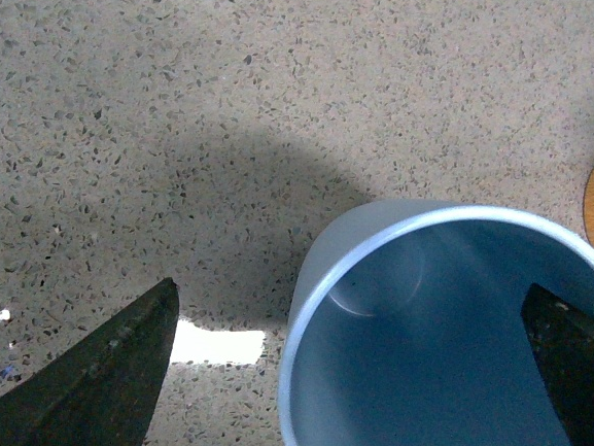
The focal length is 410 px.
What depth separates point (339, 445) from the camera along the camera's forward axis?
9.7cm

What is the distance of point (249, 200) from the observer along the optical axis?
0.172 metres

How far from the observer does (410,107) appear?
0.669ft

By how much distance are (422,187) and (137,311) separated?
0.158 metres

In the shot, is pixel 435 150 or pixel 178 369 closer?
pixel 178 369

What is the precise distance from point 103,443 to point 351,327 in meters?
0.113

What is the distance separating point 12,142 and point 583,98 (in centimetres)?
30.8

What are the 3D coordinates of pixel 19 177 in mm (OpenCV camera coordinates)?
(-94, -15, 141)

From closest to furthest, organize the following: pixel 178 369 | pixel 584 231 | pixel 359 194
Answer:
pixel 178 369 → pixel 359 194 → pixel 584 231

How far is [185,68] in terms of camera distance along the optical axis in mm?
163

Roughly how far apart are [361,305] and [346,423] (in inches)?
3.12

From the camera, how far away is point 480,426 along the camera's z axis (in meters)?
0.105

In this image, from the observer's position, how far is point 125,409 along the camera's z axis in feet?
0.258

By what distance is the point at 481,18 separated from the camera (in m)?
0.224

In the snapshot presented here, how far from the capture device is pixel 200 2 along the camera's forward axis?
0.165m

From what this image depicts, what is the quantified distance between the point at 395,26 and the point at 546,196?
136mm

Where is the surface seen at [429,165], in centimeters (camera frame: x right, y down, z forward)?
(6.8, -2.9, 20.8)

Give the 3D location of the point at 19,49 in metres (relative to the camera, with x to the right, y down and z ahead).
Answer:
(-0.094, -0.059, 0.141)

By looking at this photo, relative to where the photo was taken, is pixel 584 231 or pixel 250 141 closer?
pixel 250 141

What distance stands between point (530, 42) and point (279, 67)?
0.540 ft

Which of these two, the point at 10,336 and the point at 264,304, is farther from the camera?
the point at 264,304

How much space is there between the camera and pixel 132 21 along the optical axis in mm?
155

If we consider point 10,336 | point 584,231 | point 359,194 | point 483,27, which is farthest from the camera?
point 584,231
